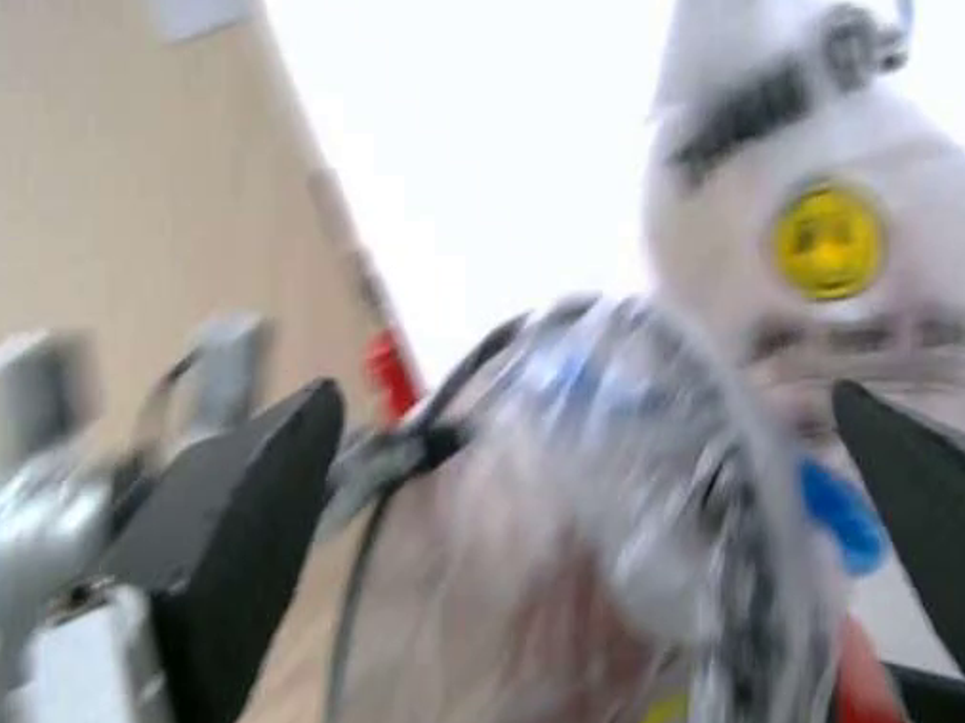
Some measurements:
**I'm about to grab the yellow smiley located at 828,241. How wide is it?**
~7.5 cm.

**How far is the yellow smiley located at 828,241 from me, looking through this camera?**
~42.9 cm.

